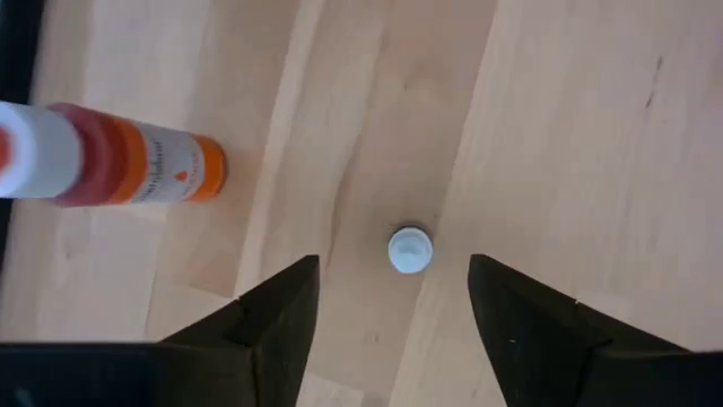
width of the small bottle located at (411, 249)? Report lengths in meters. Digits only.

0.020

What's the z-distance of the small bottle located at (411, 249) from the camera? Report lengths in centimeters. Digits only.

15.6

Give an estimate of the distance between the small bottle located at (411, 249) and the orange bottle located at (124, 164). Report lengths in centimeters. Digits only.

11.6

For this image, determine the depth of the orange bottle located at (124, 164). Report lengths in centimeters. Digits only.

13.5

